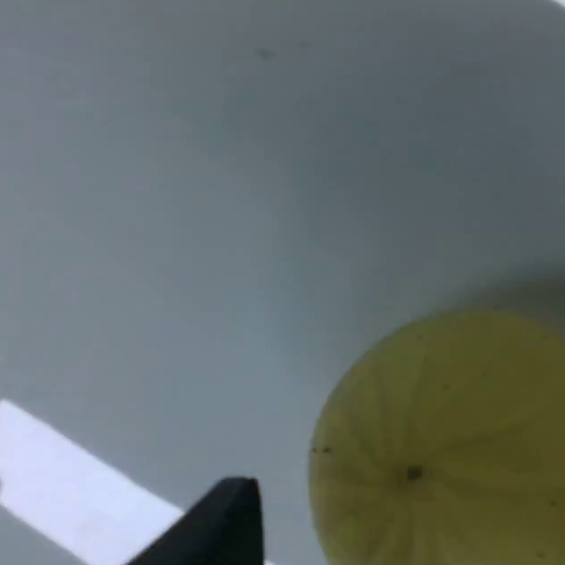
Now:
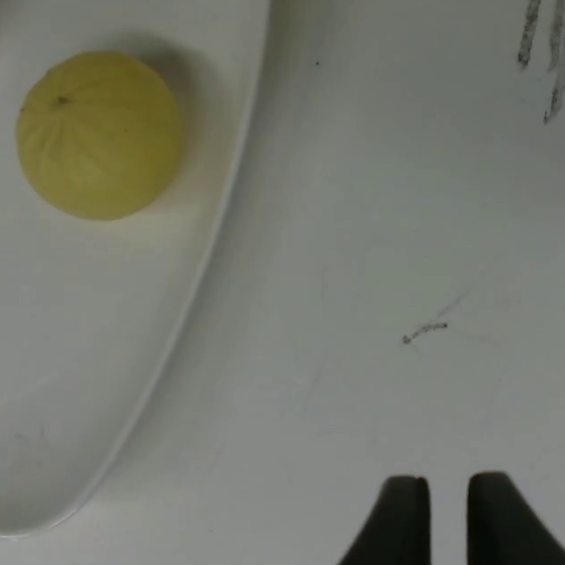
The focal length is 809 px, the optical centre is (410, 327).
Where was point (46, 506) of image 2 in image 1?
out of view
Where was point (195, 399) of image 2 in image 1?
out of view
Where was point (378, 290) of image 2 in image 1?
out of view
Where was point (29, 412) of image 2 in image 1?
out of view
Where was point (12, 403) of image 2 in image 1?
out of view
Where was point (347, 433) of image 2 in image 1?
out of view
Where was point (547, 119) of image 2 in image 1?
out of view
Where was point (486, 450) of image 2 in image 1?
out of view
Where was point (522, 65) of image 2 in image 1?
out of view
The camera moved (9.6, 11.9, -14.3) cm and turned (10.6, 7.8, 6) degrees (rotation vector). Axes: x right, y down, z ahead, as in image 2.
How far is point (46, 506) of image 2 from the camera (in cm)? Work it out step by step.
In image 1: out of view, so can't triangulate
Depth ≈ 27.7 cm
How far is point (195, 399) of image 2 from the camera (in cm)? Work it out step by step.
In image 1: out of view, so can't triangulate
Depth ≈ 28.9 cm
